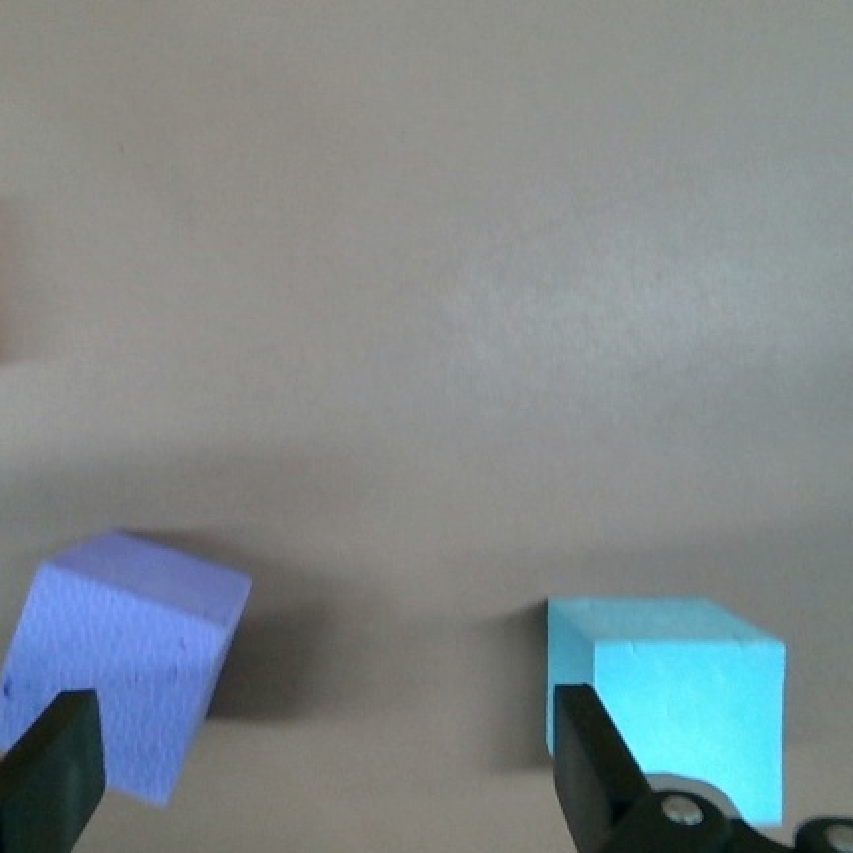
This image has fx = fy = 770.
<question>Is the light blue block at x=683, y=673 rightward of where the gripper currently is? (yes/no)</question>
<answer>yes</answer>
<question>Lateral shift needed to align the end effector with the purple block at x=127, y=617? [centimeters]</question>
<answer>6.6 centimeters left</answer>
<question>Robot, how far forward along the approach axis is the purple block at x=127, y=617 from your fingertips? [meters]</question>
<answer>approximately 0.069 meters</answer>
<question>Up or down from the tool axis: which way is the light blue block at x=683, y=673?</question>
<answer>down</answer>
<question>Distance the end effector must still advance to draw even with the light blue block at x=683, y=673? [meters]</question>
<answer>approximately 0.075 meters</answer>
